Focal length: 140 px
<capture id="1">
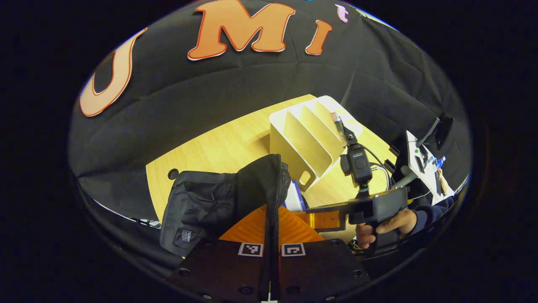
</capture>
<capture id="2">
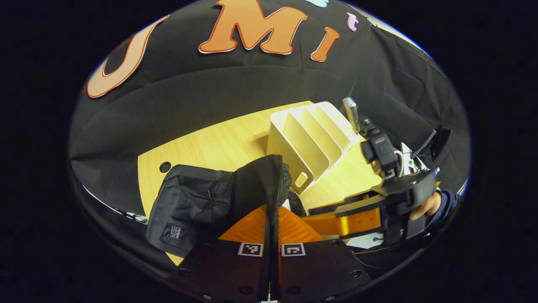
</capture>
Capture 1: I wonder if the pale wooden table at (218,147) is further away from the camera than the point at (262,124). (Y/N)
N.
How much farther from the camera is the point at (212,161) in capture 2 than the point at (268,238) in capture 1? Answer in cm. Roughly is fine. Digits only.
41
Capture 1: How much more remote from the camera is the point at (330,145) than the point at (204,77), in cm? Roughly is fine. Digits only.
13
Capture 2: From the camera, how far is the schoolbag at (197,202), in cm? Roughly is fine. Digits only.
32
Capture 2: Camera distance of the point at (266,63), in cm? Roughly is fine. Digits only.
43
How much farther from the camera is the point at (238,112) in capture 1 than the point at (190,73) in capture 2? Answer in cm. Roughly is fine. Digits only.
33
